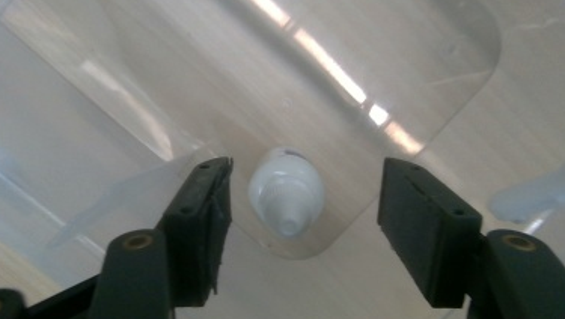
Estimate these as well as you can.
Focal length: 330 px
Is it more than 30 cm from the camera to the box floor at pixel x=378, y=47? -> nope
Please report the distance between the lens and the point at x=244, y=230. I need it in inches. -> about 7.3 in
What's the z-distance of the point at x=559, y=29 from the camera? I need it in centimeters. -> about 17.7 cm
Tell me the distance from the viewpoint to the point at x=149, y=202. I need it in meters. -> about 0.182 m
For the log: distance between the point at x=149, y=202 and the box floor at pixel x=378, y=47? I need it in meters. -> about 0.151 m
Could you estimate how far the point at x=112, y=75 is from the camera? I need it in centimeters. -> about 17.1 cm
